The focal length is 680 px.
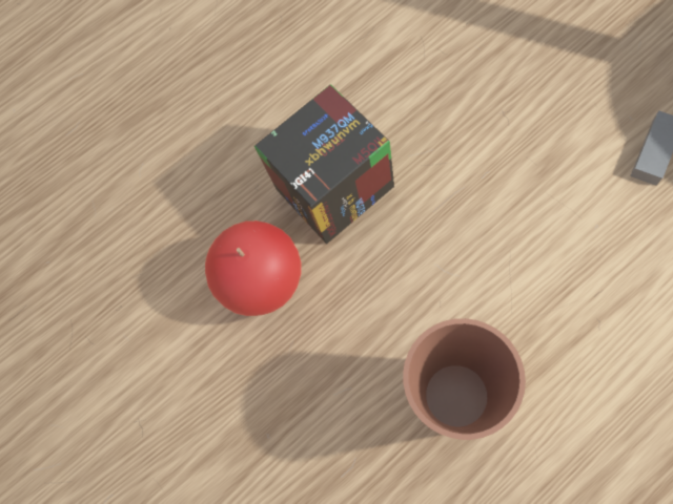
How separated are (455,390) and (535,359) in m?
0.059

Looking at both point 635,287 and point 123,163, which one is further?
point 123,163

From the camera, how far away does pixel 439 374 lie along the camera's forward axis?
0.459m

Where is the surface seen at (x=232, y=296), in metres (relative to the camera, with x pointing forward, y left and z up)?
(0.446, 0.068, -0.029)

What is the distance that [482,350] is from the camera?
41.1 centimetres

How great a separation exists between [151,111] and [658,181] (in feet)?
1.294

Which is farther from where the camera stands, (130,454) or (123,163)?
(123,163)

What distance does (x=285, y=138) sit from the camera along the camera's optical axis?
450mm

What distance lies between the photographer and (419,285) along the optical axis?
1.589ft

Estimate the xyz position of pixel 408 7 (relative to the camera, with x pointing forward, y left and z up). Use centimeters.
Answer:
(56.0, -6.0, 20.2)

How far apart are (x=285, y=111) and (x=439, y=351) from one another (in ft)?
0.780

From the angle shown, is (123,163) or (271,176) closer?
(271,176)

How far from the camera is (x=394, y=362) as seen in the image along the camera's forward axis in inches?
18.47

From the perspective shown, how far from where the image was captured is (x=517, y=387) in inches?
14.50

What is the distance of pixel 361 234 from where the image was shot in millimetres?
502

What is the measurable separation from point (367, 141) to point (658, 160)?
8.33 inches

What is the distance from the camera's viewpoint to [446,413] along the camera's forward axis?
0.450 metres
